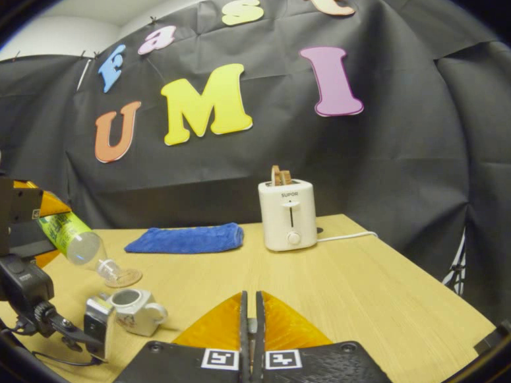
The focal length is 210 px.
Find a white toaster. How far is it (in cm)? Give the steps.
Location: (287, 200)
Endpoints: (262, 217), (314, 211)
Size in the image = sqrt((314 - 262)^2 + (217 - 211)^2) = 52 px
Real size: about 11.7 cm
Distance = focal length * real size / size in the image = 210 * 11.7 / 52 = 47.2 cm
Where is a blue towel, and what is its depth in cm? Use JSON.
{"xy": [204, 238], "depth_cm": 56.2}
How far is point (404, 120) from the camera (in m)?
0.504
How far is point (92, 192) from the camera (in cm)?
83.1
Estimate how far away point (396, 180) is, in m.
0.562
